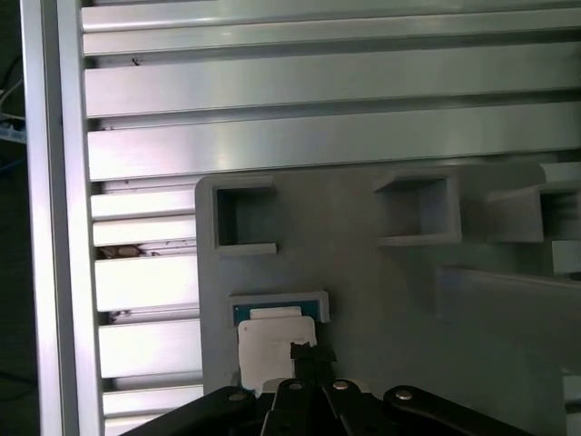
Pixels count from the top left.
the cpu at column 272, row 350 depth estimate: 0.197 m.
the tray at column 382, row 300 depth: 0.216 m.
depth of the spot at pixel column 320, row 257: 0.216 m.
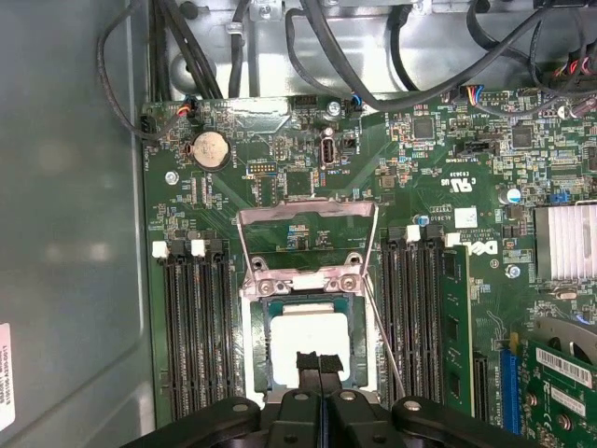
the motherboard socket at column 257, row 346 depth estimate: 0.213 m.
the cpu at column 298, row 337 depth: 0.206 m.
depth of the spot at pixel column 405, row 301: 0.213 m.
